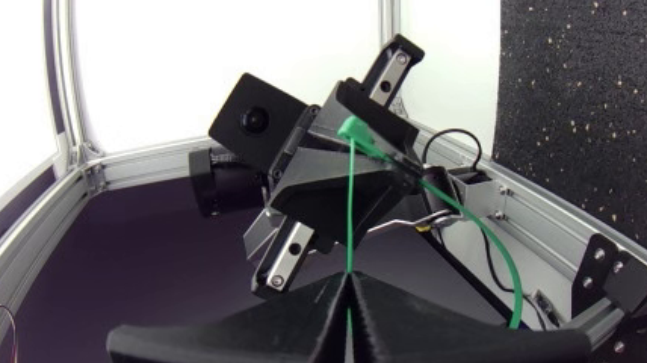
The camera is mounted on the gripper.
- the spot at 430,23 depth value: 60 cm.
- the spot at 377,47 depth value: 77 cm.
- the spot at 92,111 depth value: 64 cm.
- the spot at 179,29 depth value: 64 cm.
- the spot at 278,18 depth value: 69 cm.
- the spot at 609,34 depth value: 24 cm.
